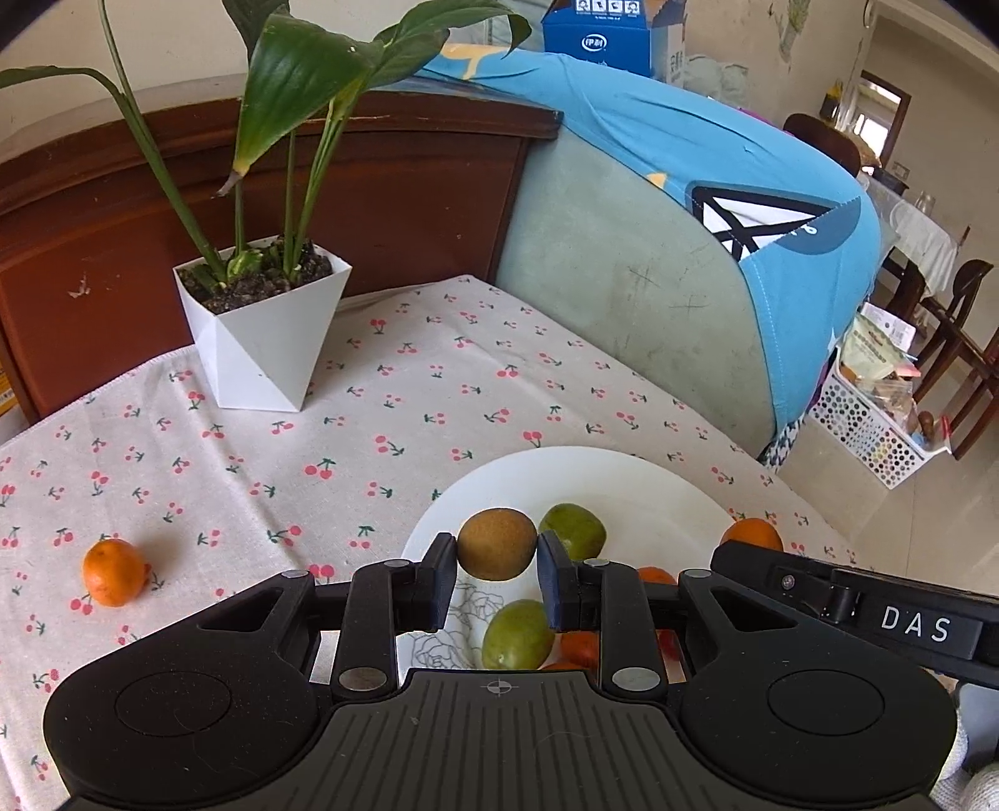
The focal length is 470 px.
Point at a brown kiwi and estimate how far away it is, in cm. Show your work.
Location: (497, 541)
Edge pixels: (497, 508), (497, 581)
Span in pixels = 581 − 508 = 73 px
Real span ≈ 2.4 cm
Distance = focal length × real span ÷ span in pixels = 470 × 2.4 ÷ 73 = 15.5 cm
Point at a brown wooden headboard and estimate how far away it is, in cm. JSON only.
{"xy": [125, 237], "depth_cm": 18.9}
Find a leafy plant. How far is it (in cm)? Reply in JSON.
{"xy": [266, 331], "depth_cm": 21.5}
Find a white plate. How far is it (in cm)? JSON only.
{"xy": [625, 487], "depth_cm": 26.2}
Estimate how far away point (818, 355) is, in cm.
30.0
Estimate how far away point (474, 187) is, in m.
0.370
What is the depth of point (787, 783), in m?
0.035
